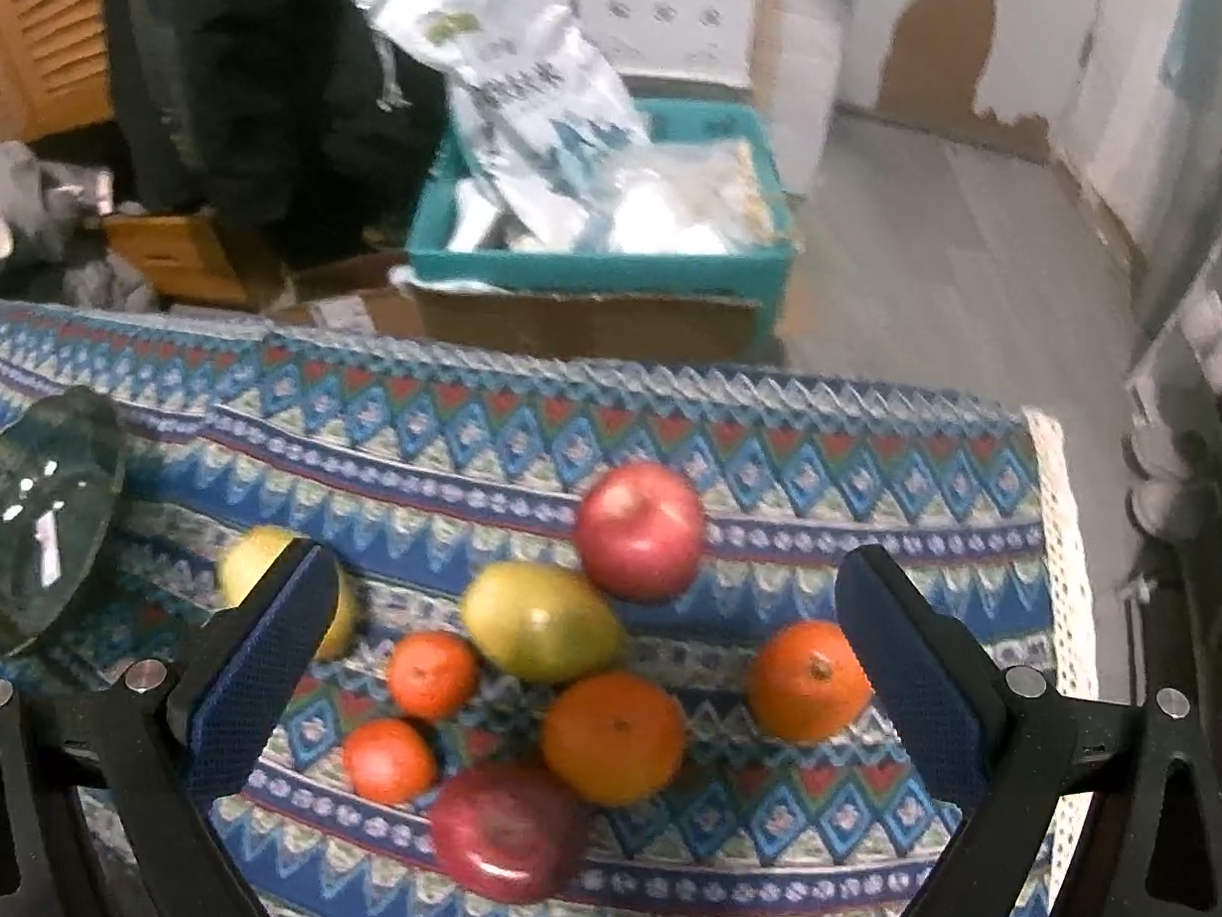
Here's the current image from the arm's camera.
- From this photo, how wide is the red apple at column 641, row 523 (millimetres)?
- Looks like 66 millimeters.
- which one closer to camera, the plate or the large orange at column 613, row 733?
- The large orange is nearer the lens.
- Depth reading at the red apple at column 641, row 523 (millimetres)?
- Approximately 293 millimeters.
